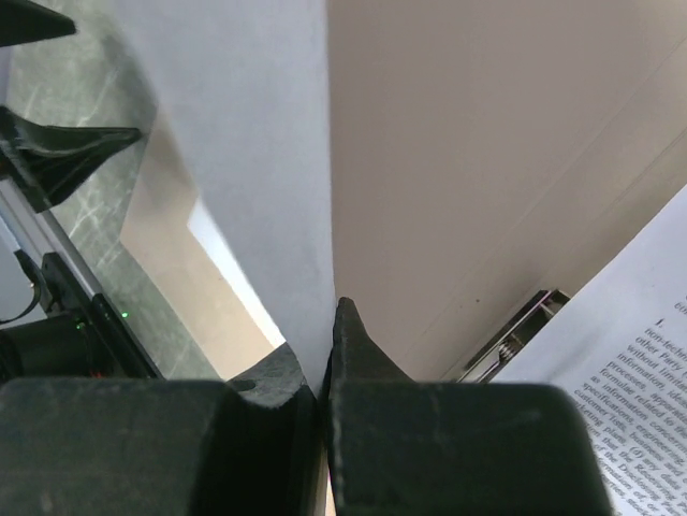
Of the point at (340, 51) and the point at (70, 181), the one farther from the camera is the point at (70, 181).
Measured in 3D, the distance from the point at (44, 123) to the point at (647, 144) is 485 millimeters.
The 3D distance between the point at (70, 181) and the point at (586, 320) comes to 310 millimeters.
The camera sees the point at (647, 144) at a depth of 141 millimeters.
